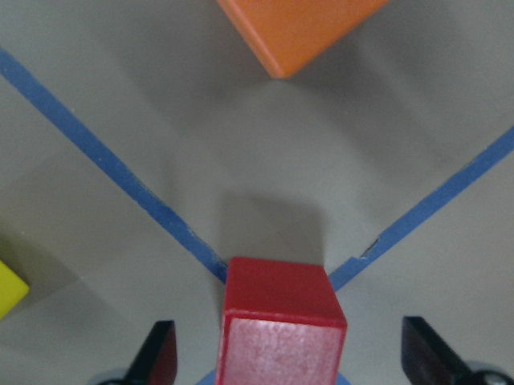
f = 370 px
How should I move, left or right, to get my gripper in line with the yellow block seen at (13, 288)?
left
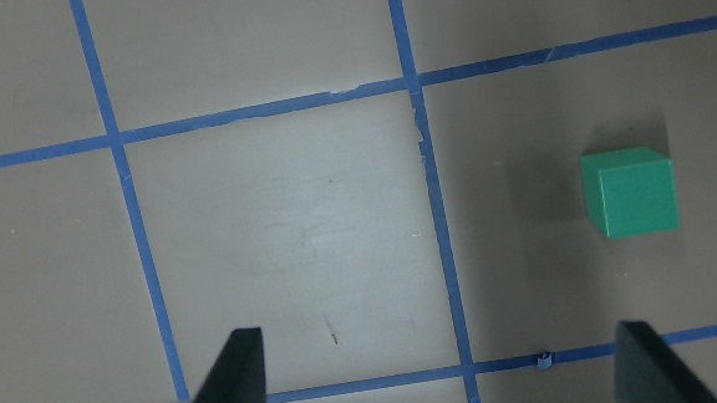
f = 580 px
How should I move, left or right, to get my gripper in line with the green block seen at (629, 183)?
right
